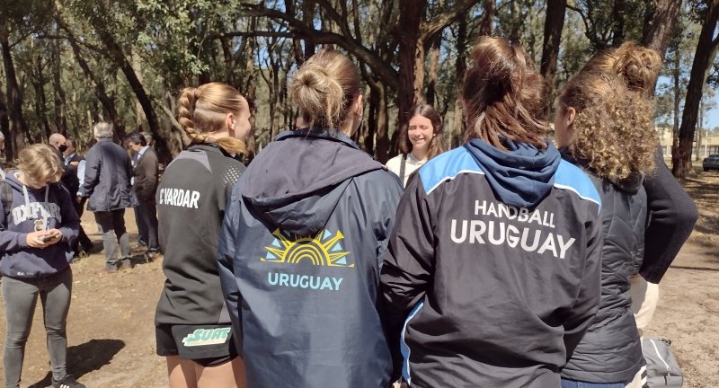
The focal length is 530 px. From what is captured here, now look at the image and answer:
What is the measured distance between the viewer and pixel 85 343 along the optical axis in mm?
5059

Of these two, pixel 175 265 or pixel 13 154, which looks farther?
pixel 13 154

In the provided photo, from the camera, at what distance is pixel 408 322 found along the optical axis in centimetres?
165

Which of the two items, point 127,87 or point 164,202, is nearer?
point 164,202

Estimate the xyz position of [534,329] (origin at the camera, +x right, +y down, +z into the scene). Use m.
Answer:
(0.50, 0.39, 1.52)

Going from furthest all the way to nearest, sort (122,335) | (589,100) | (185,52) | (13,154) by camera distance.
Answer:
(13,154) > (185,52) > (122,335) > (589,100)

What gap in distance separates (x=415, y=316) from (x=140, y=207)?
7.61m

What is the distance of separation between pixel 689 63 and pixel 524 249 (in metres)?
46.7

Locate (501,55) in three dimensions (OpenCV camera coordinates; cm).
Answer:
(43, -42, 161)

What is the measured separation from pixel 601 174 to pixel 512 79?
58cm

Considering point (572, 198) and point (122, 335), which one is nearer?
point (572, 198)

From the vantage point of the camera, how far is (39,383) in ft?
13.9

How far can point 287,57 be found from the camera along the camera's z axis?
29312mm

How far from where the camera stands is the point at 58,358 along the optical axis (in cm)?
400

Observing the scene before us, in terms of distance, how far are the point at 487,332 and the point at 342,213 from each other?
575mm

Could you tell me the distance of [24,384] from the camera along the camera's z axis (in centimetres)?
420

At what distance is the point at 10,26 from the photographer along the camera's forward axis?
14.7m

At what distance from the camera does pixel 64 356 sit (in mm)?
4023

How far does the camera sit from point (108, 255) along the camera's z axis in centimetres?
743

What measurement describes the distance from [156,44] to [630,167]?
751cm

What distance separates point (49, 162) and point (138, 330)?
2335 millimetres

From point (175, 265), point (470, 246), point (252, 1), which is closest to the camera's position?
point (470, 246)

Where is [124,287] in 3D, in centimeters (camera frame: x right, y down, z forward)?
(-299, 120, 675)
